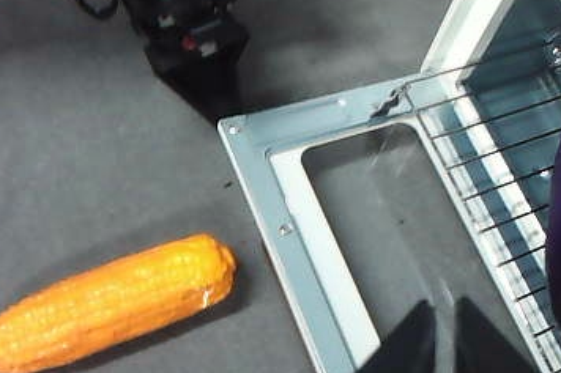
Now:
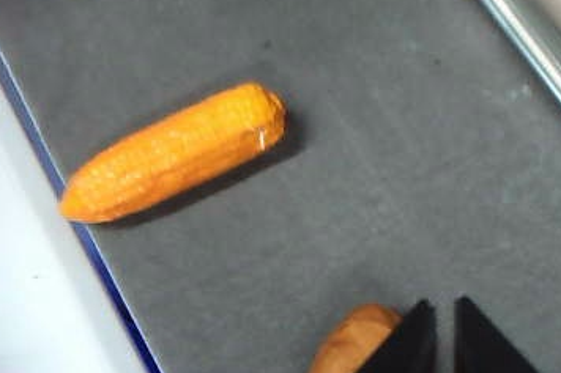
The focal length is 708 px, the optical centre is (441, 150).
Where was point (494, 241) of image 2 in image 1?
out of view
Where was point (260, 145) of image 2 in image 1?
[203, 304]
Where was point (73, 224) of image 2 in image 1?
out of view
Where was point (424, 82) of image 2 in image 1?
[384, 242]
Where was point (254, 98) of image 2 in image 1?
[205, 253]
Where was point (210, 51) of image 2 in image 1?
[166, 184]
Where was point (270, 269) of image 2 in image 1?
out of view
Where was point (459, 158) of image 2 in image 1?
hidden
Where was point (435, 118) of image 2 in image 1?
[390, 283]
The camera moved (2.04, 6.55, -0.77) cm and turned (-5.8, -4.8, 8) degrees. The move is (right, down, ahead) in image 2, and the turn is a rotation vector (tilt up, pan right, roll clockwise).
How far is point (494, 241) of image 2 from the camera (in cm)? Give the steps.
Same point in image 1: out of view, so can't triangulate
Depth ≈ 46.9 cm
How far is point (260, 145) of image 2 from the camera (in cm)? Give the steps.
Same point in image 1: (203, 304)
Lens distortion: small
Without the rotation = (203, 304) rotated by (5.8, 4.8, -8) degrees = (289, 254)
Parallax in y = 254 − 145 = 109 px
Pixels from centre = 254 − 150 = 104 px
Depth = (focal length × move down − pixels from centre × move ahead) ÷ parallax = (708 × 6.55 − 104 × (-0.77)) ÷ 109 = (4637.4 − (-80.08)) ÷ 109 = 4717.48 ÷ 109 = 43.3 cm
